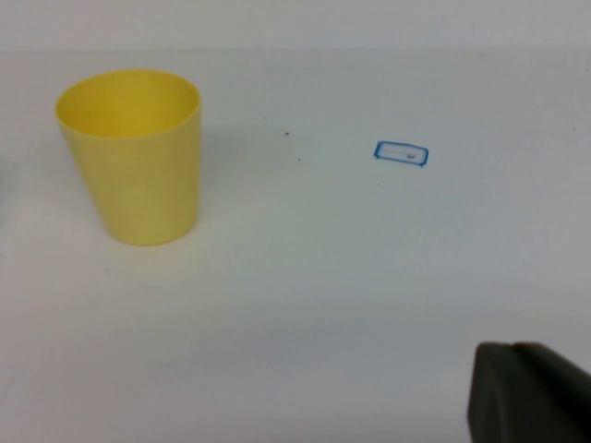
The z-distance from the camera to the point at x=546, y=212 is 14.5 in.
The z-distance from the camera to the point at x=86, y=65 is 20.0 in.
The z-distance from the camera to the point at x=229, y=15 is 20.6 in.
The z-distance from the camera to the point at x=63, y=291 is 12.2 in.
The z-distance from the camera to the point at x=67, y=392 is 10.4 in.
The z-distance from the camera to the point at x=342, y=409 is 10.2 in.
